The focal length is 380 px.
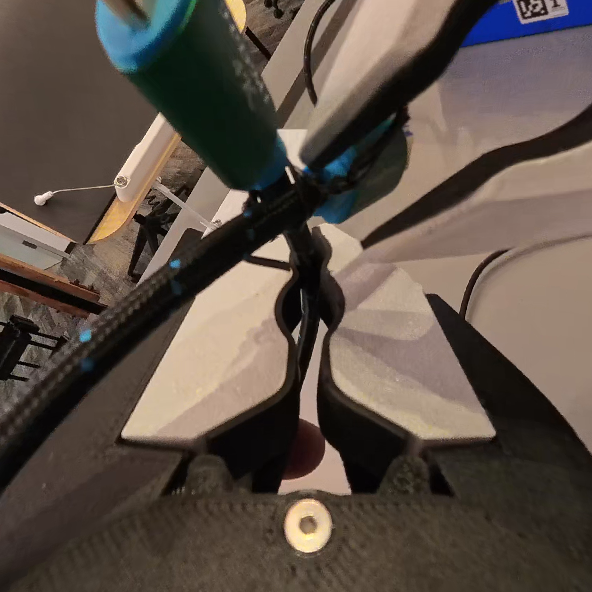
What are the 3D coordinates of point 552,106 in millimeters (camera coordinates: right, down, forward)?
(216, -160, 296)

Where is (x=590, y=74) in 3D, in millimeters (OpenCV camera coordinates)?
(240, -180, 283)

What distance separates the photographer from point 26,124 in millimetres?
404

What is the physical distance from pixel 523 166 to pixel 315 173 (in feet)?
0.114

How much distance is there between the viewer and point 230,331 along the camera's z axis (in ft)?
0.281

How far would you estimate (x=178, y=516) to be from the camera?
54 millimetres

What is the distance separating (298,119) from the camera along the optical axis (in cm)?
55.8

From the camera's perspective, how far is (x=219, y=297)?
3.72 inches

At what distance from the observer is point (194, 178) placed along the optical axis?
8.289 ft

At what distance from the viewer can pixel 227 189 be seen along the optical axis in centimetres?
62.2

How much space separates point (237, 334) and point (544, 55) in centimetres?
40.3

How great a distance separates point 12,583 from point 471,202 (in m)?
0.077

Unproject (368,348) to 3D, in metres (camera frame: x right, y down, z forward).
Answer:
(0.015, 0.010, 0.080)

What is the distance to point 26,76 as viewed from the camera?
41.3 cm

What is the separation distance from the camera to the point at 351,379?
0.243 feet

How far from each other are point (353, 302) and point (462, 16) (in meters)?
0.060
